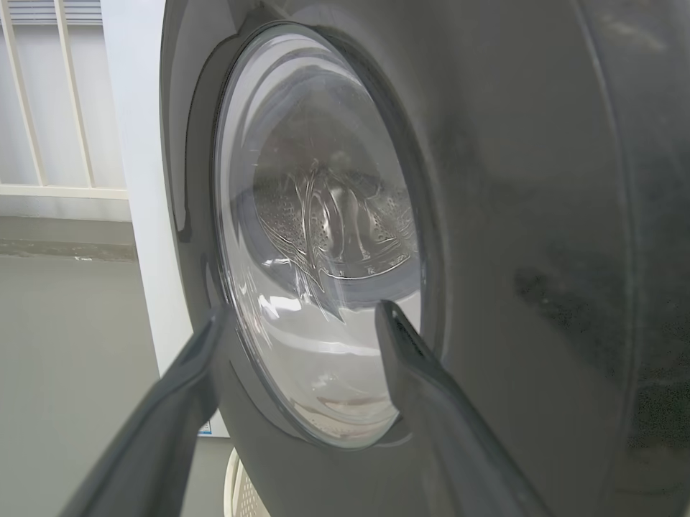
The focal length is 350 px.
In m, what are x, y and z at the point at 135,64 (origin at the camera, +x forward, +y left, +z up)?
(0.363, 0.230, 0.214)

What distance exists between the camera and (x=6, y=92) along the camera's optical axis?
1.06 metres

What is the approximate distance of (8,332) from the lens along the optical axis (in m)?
0.81

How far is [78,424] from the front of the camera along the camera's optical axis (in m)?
0.62

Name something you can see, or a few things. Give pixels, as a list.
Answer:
- door (539,216)

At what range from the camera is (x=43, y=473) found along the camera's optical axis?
526mm

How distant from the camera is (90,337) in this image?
2.734ft

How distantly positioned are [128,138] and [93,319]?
2.357 ft

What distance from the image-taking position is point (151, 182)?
0.41m

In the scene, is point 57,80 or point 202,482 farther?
point 57,80

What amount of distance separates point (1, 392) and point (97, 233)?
0.75m

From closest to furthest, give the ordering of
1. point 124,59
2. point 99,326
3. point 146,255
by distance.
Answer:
point 124,59
point 146,255
point 99,326

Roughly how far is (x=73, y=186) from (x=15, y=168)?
0.21 m

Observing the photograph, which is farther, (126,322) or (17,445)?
(126,322)

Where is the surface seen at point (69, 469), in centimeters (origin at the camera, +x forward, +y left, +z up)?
(53.6, 45.0, -34.8)

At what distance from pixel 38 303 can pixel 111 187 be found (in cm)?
50.6

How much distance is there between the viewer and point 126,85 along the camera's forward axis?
0.37 m

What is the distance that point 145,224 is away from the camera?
43.6 cm
